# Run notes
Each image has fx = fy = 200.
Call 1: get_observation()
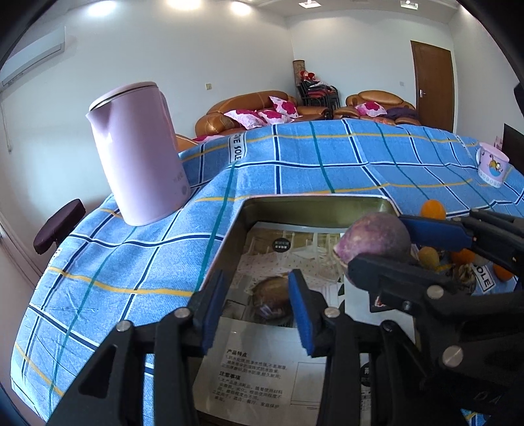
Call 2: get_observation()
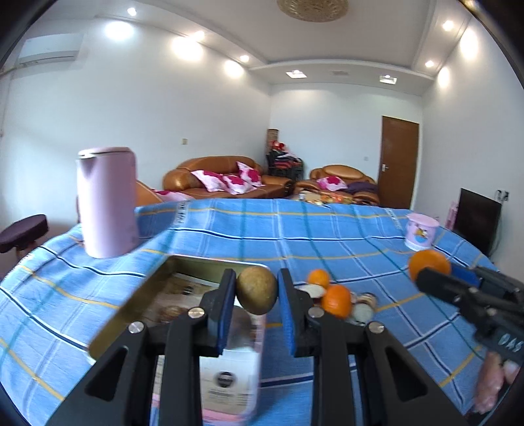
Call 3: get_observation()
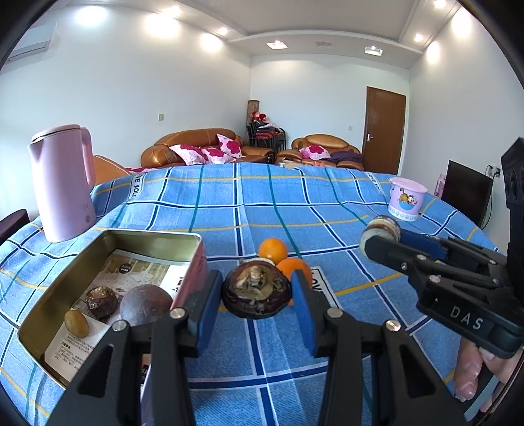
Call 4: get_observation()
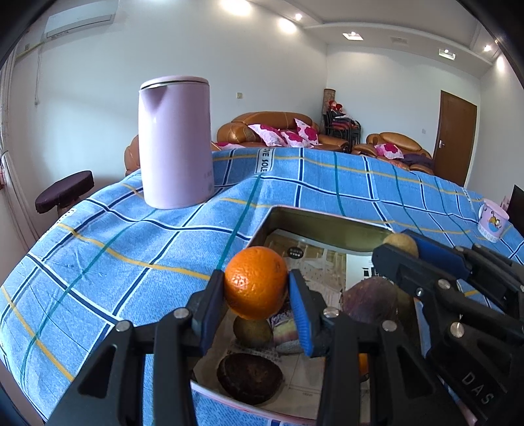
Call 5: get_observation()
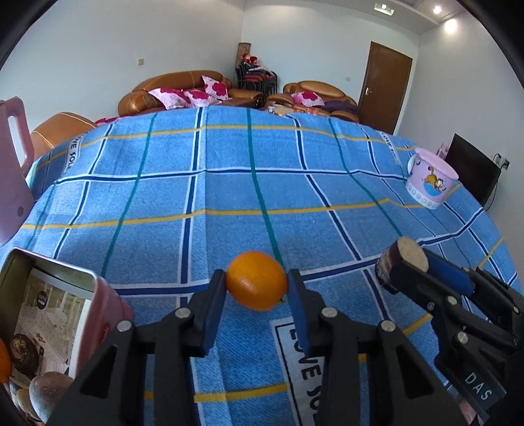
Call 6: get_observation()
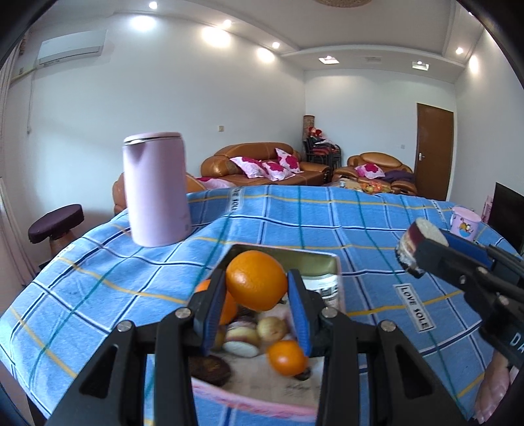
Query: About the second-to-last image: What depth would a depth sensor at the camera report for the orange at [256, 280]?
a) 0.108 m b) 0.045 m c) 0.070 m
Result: a
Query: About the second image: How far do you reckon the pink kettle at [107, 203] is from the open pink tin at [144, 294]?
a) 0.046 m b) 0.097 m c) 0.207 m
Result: c
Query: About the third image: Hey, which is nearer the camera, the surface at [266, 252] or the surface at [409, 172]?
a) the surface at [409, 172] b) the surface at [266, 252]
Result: b
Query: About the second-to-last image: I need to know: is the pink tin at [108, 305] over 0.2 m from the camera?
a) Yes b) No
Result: b
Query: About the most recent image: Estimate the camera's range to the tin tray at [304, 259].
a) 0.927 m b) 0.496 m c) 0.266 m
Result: c
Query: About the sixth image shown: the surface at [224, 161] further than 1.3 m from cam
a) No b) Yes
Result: b
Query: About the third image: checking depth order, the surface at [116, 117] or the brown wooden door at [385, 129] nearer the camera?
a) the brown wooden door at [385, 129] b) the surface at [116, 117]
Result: b
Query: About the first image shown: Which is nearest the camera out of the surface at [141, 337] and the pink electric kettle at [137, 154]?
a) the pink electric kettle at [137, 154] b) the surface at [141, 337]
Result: b
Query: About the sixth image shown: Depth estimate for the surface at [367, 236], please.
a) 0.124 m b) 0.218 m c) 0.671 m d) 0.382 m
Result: d
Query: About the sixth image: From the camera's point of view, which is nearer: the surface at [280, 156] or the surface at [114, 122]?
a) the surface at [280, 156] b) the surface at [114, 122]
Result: b
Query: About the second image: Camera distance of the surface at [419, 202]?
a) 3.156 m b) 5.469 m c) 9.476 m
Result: a
